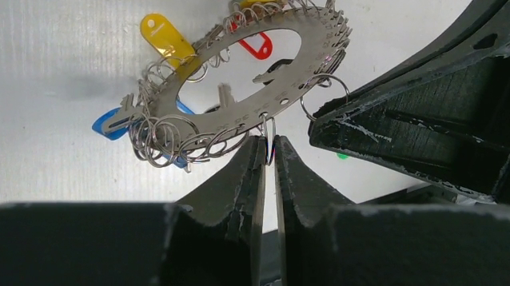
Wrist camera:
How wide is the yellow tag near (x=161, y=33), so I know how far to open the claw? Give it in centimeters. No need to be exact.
About 2 cm.

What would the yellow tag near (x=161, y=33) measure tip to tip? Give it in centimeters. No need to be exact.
About 4 cm.

